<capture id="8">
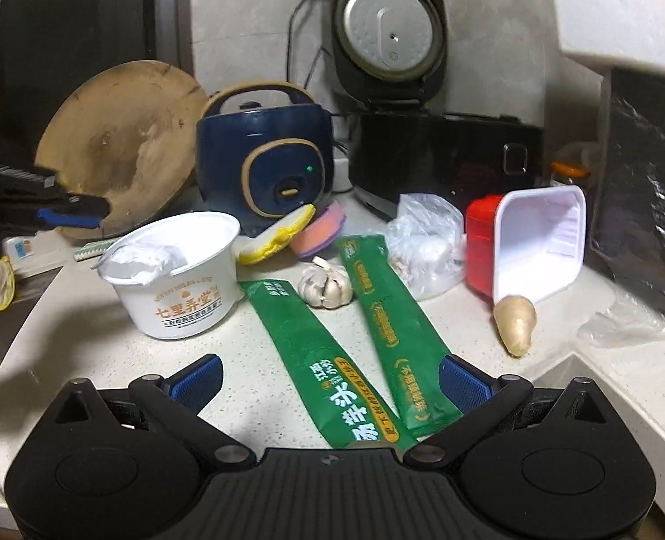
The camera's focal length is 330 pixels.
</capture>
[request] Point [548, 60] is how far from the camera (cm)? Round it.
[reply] 41 centimeters
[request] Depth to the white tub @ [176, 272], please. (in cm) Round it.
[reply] 24 centimeters
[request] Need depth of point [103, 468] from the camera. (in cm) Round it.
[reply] 4 centimeters
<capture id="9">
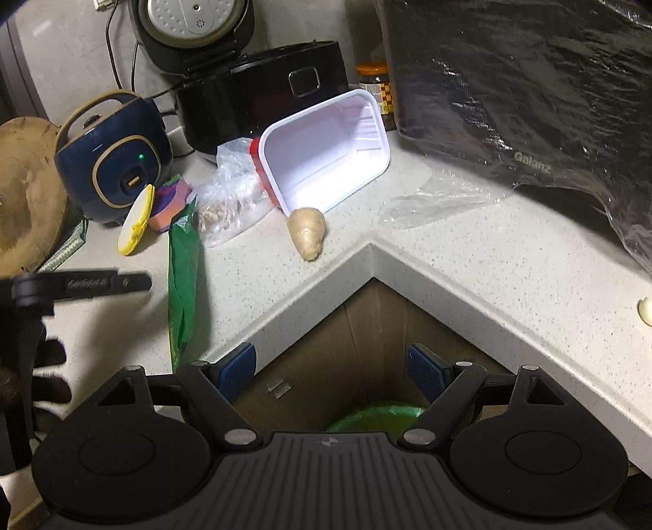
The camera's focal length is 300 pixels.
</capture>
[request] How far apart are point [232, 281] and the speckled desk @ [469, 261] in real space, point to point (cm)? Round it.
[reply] 23 centimeters
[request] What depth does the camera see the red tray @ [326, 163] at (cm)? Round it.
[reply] 39 centimeters
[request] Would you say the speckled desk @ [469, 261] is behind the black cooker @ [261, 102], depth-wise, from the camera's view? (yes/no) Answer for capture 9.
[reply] no
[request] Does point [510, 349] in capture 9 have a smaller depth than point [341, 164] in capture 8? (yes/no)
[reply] yes
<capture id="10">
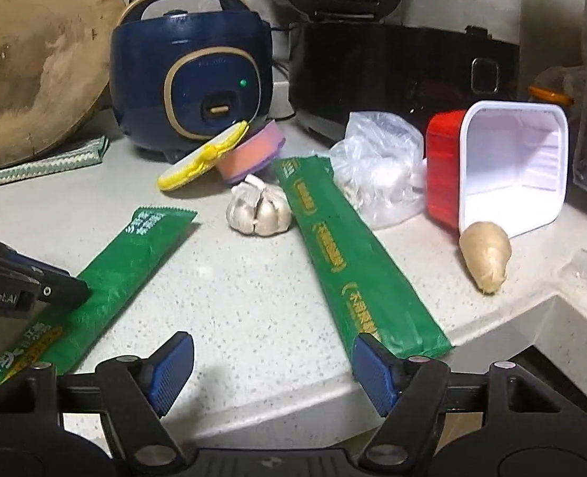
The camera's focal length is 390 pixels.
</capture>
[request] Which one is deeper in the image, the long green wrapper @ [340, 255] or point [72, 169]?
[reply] point [72, 169]
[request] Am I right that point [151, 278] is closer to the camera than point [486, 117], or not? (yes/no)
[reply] yes
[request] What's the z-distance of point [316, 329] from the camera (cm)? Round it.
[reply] 22 centimeters
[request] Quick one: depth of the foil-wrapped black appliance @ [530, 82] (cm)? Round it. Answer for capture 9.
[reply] 20 centimeters
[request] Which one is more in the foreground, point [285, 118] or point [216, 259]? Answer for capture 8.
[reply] point [216, 259]
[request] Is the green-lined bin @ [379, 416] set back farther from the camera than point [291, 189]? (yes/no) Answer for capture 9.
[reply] yes
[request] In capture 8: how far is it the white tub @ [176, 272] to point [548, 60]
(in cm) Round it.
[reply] 66 centimeters
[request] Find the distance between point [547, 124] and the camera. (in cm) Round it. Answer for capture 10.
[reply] 33 centimeters
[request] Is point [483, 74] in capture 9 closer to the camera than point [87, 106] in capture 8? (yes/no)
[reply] yes
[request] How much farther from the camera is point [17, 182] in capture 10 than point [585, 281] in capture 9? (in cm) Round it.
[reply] 25 centimeters
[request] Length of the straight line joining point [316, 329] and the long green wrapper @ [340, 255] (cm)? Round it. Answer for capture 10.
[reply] 5 centimeters
